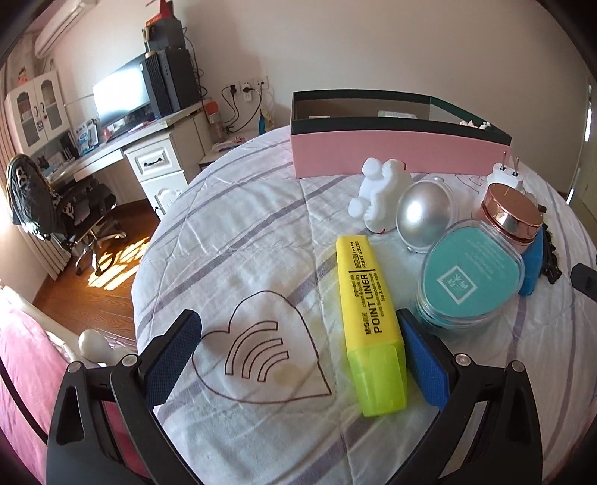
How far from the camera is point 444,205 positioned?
0.112 meters

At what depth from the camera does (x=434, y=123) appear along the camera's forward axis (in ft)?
0.574

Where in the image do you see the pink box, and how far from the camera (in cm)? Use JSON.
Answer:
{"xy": [396, 154], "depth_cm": 20.1}

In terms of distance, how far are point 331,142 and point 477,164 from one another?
0.183 m

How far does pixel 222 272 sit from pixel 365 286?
8.7cm

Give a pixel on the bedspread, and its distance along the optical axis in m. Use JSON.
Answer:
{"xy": [243, 239], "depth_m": 0.162}

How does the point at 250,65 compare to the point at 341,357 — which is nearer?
the point at 341,357

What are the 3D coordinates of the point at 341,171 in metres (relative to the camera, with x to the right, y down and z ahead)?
(0.048, -0.074, 0.218)

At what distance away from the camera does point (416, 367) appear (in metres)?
0.076

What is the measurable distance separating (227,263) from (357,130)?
0.163 metres

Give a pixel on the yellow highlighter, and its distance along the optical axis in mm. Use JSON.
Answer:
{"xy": [371, 328], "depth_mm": 88}

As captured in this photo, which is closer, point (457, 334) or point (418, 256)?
point (457, 334)

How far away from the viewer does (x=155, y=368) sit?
0.213ft

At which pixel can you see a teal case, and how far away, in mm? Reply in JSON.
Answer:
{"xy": [470, 276], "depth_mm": 83}

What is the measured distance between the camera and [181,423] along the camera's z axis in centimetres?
7.6

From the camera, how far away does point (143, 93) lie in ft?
3.090

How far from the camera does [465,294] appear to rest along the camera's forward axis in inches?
3.10

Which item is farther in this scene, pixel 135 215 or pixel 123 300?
pixel 135 215

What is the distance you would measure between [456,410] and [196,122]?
133.1cm

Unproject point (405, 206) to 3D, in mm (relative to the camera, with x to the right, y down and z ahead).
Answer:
(67, -23, 125)

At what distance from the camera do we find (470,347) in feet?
0.271
